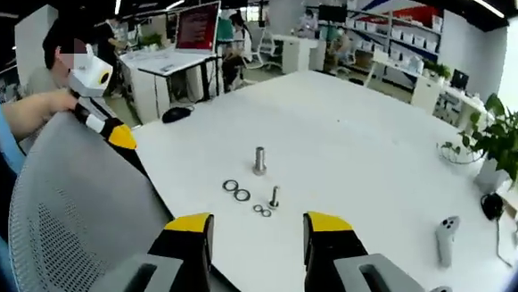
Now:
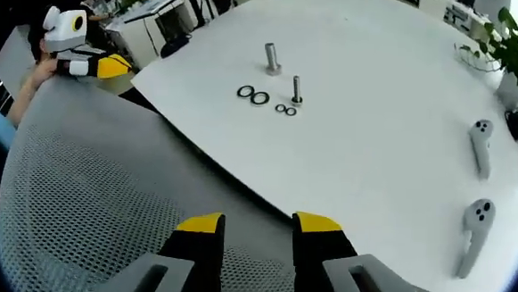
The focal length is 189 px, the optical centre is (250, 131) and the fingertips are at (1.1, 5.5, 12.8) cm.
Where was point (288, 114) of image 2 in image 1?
[264, 215]
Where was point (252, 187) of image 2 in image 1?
[221, 271]
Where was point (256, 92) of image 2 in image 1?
[239, 188]
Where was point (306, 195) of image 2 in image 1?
[271, 289]
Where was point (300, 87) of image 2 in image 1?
[278, 195]
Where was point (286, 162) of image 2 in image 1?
[254, 256]
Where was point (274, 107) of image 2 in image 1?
[252, 206]
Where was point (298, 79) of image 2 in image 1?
[277, 189]
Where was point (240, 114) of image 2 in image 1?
[221, 206]
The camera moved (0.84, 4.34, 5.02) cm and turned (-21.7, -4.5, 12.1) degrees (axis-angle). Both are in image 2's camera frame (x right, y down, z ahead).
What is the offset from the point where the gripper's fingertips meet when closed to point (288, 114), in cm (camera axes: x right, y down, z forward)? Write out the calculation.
In image 1: (264, 215)
Lens distortion: too large to triangulate
Depth by eye ≈ 31.0 cm
Right of the camera = (x - centre x) · depth / focal length = (288 - 250) · 31.0 / 189 = 6.2 cm
Down from the camera = (y - centre y) · depth / focal length = (114 - 131) · 31.0 / 189 = -2.8 cm
Offset = (right, down, depth) - fingertips = (6.2, -2.8, 31.0) - (1.1, 5.5, 12.8) = (5.1, -8.3, 18.2) cm
Between the fingers? no
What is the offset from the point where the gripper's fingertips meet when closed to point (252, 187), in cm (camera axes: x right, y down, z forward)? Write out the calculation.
In image 1: (221, 271)
Lens distortion: too large to triangulate
Depth by eye ≈ 25.2 cm
Right of the camera ≈ 0.3 cm
Down from the camera ≈ 7.7 cm
Offset = (right, down, depth) - fingertips = (0.3, 7.7, 25.2) - (1.1, 5.5, 12.8) = (-0.8, 2.2, 12.4) cm
Between the fingers? no
